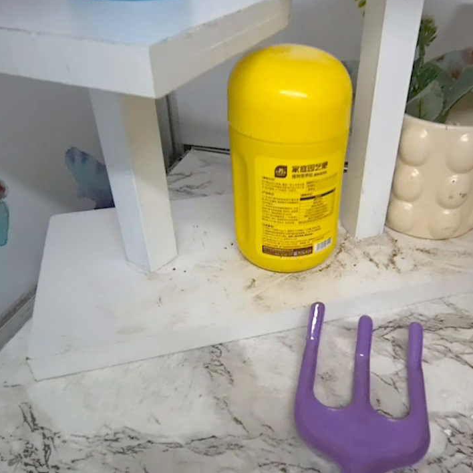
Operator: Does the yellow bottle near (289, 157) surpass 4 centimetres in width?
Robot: yes
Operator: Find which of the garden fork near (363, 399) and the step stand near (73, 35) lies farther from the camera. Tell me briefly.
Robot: The garden fork.
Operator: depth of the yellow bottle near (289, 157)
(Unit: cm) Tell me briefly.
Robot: Roughly 25.1 centimetres from the viewpoint.
